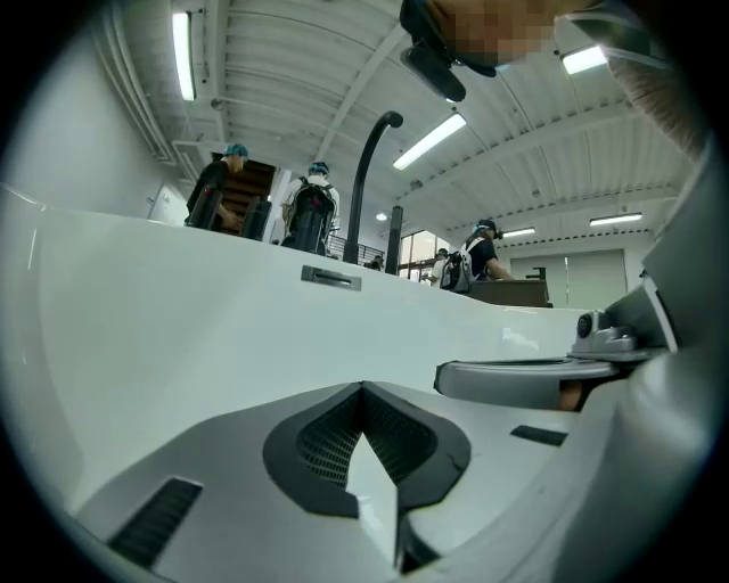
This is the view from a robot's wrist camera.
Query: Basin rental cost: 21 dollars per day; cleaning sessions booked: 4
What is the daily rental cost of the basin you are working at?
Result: The basin costs 21 dollars per day to rent.
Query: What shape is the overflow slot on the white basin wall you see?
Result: A narrow rectangle
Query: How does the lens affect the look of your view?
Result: Fisheye distortion with dark, rounded corners
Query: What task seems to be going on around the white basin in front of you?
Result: Someone seems to be working with a hand-held gripper inside a white sink or tub.
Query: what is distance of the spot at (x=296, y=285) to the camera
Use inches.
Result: Roughly 10.1 inches from the viewpoint.
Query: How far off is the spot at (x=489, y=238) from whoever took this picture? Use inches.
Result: Depth: 51.9 inches.
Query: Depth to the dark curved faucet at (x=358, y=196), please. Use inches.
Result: Approximately 13.9 inches.
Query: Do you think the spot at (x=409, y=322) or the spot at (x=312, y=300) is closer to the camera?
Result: The spot at (x=312, y=300) is in front.
